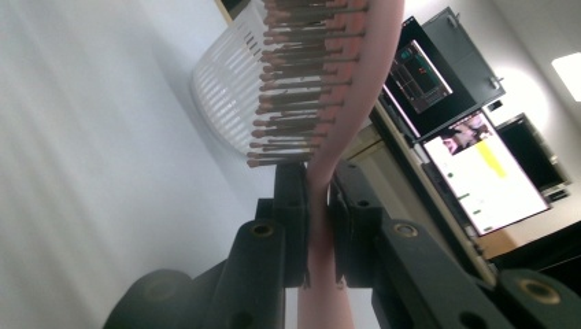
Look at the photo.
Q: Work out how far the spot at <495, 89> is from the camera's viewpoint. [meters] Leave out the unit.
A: 3.422
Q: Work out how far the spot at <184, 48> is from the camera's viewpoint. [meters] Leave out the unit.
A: 0.318
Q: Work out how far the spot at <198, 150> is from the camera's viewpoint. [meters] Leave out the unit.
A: 0.246
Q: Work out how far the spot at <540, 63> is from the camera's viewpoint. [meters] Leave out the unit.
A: 3.246
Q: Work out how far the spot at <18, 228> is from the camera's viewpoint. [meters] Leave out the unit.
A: 0.124
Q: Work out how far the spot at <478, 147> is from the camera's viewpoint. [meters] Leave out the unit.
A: 1.565
